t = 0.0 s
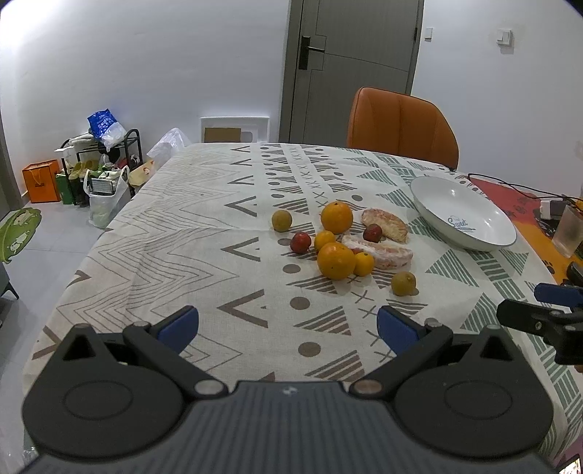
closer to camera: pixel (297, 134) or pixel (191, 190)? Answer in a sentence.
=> Between pixel (191, 190) and pixel (297, 134), the nearer to the camera turns out to be pixel (191, 190).
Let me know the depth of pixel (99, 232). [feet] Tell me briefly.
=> Along the camera's viewing axis, pixel (99, 232) is 4.7 ft out.
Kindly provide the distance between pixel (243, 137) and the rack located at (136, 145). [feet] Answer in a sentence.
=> The segment joining pixel (243, 137) and the rack located at (136, 145) has a length of 2.6 ft.
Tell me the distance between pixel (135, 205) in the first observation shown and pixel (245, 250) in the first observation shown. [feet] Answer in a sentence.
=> Measured point to point, pixel (135, 205) in the first observation shown and pixel (245, 250) in the first observation shown are 0.6 ft apart.
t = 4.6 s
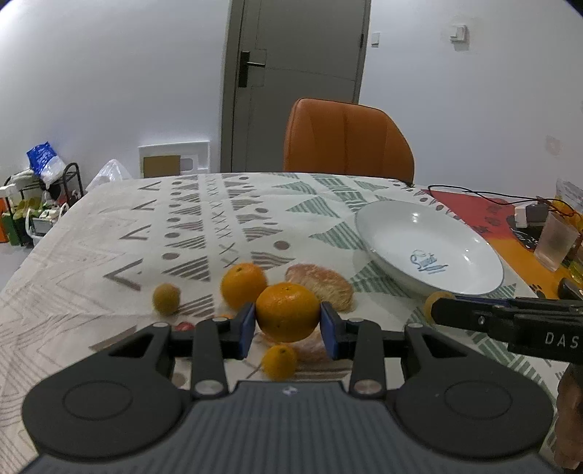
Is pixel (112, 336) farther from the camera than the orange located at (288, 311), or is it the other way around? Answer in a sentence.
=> Out of pixel (112, 336) and the orange located at (288, 311), the one further from the camera is pixel (112, 336).
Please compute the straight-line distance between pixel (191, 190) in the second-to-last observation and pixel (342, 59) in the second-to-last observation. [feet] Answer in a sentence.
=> Between pixel (191, 190) in the second-to-last observation and pixel (342, 59) in the second-to-last observation, the distance is 5.2 ft.
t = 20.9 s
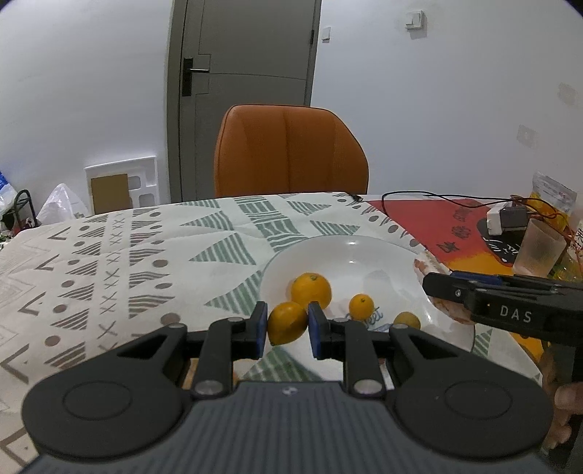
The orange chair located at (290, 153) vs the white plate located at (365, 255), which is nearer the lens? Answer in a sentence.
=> Depth-wise, of the orange chair located at (290, 153) and the white plate located at (365, 255), the nearer is the white plate.
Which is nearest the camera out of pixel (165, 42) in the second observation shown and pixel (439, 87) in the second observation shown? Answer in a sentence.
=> When pixel (165, 42) in the second observation shown and pixel (439, 87) in the second observation shown are compared by distance to the camera, the closer is pixel (439, 87) in the second observation shown.
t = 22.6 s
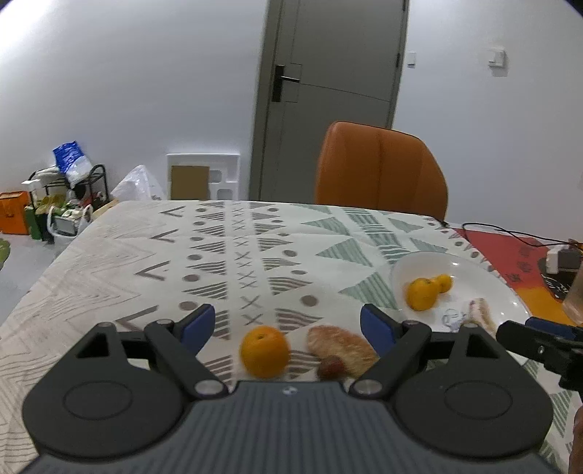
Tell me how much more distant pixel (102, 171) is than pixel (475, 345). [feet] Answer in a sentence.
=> Taking pixel (475, 345) as the reference, pixel (102, 171) is farther away by 4.4 ft.
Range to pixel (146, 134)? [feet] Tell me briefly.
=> Along the camera's viewing axis, pixel (146, 134) is 4.6 ft out.
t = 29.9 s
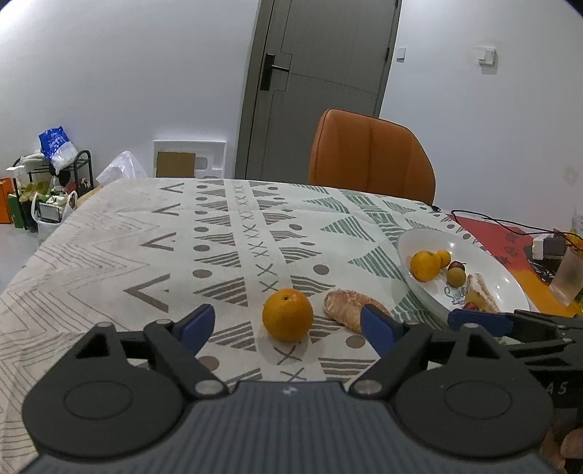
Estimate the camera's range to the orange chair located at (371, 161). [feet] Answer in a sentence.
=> The orange chair located at (371, 161) sits 2.6 ft from the camera.
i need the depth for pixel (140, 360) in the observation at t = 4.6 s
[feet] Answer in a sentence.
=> As far as I can tell, pixel (140, 360) in the observation at t = 4.6 s is 0.2 ft from the camera.
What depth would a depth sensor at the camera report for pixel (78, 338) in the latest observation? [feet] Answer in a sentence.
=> The distance between the camera and pixel (78, 338) in the latest observation comes out to 0.5 ft.
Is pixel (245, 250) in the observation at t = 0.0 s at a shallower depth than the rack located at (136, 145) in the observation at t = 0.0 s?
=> yes
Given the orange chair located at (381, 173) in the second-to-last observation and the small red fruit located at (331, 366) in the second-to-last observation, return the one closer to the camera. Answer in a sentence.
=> Measured from the camera, the closer of the orange chair located at (381, 173) in the second-to-last observation and the small red fruit located at (331, 366) in the second-to-last observation is the small red fruit.
